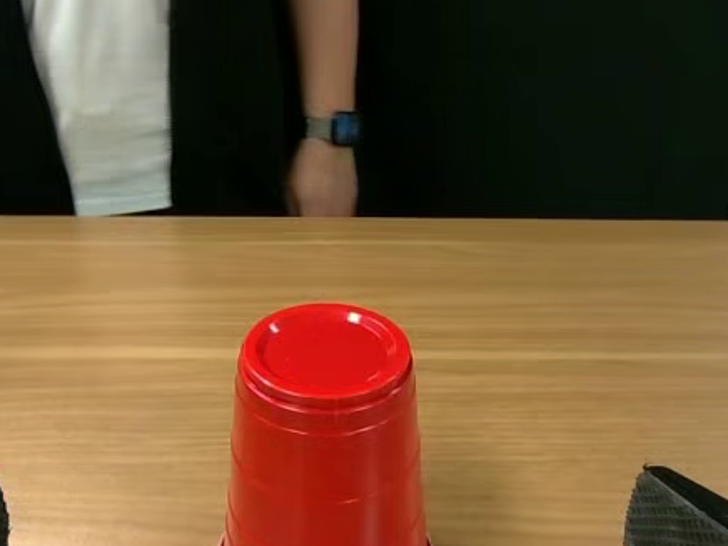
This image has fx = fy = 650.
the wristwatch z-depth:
66.3 centimeters
